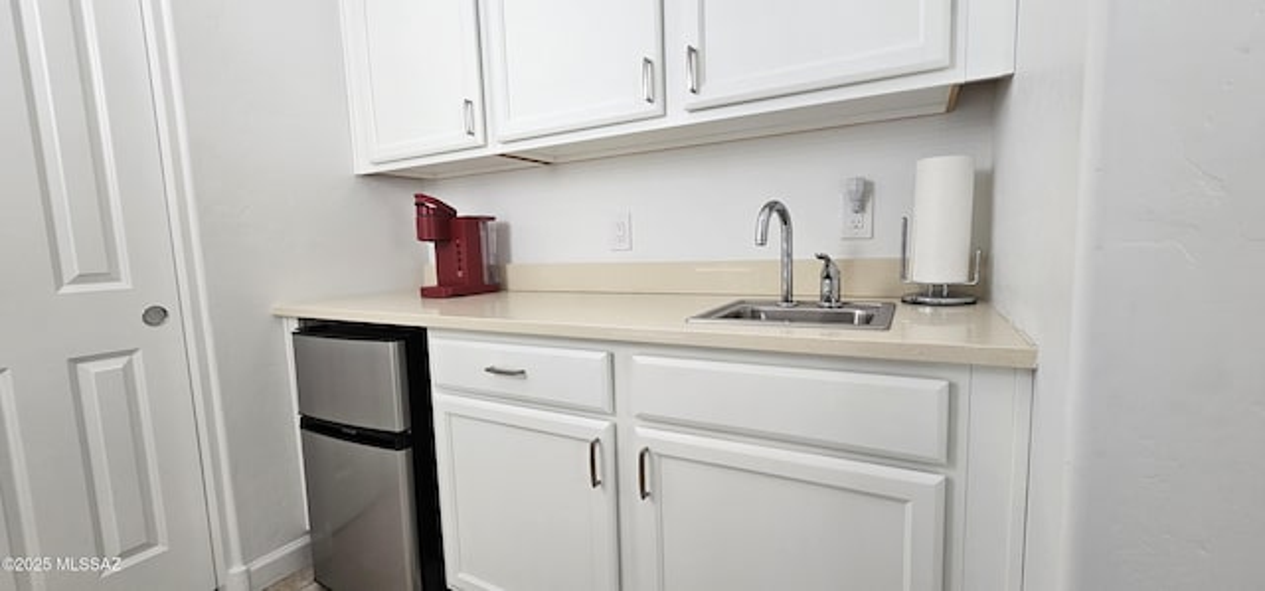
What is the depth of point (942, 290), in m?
1.219
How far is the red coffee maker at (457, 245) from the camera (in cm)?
171.9
